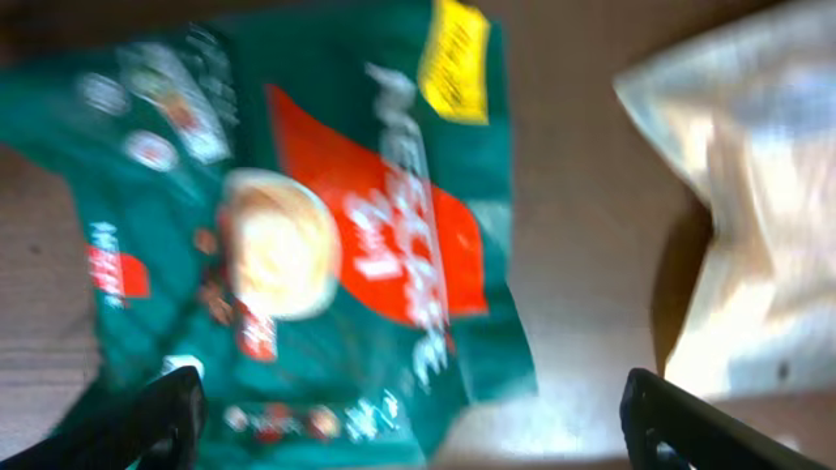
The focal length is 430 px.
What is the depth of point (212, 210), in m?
0.19
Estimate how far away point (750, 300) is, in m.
0.23
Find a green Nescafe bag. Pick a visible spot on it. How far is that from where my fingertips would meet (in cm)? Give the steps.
Where the fingertips would meet: at (413, 389), depth ≈ 9.5 cm
Green Nescafe bag: at (274, 144), depth ≈ 15.6 cm
Ahead = object depth − fingertip depth = 15.6 − 9.5 = 6.1 cm
Right of the fingertips ≈ -5.1 cm
Down from the fingertips ≈ -6.8 cm
Straight-line distance = √(ahead² + right² + down²) = √(6.1² + (-5.1)² + (-6.8)²) = 10.5 cm
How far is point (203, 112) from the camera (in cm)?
16.4
